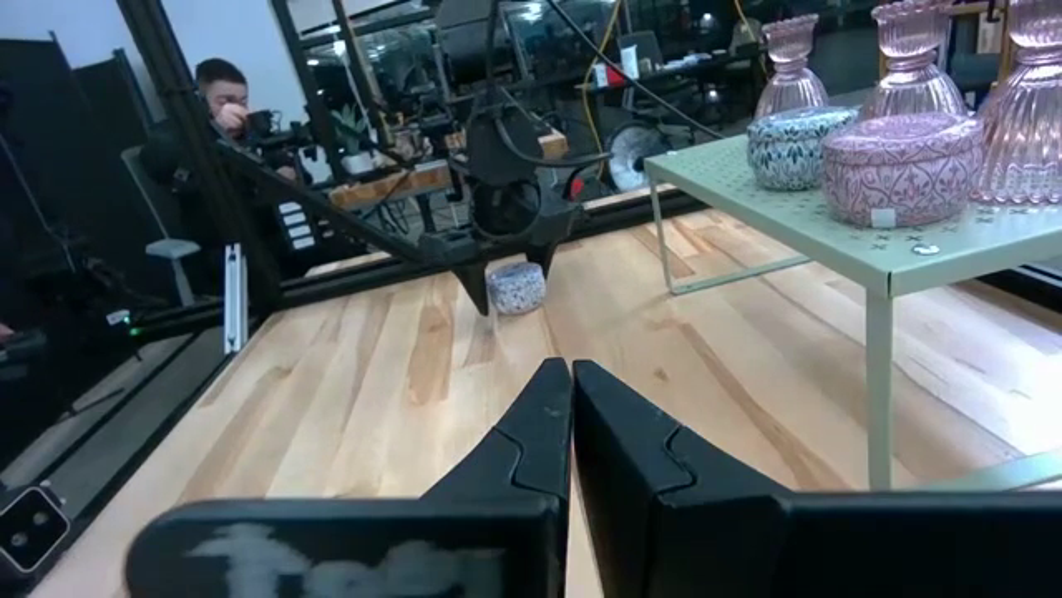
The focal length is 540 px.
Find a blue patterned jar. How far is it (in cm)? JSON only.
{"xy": [787, 133], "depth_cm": 30.6}
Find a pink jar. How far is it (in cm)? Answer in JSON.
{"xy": [901, 160], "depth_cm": 22.5}
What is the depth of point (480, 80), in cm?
48.4
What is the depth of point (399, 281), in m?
0.767
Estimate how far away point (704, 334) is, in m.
0.456
